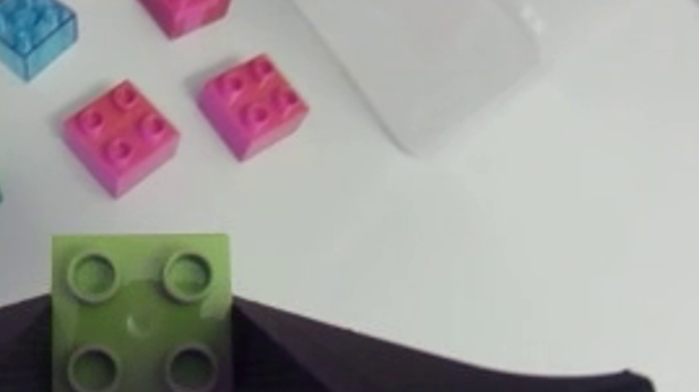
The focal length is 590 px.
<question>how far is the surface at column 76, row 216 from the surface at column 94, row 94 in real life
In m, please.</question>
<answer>About 0.055 m</answer>
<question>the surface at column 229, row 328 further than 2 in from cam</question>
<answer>Yes</answer>
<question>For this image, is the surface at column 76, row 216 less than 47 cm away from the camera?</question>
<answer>Yes</answer>
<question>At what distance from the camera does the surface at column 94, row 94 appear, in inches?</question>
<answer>About 8.8 in</answer>
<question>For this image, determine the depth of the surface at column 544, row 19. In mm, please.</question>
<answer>About 361 mm</answer>
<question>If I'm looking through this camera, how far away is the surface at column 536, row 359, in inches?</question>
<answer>About 10.4 in</answer>
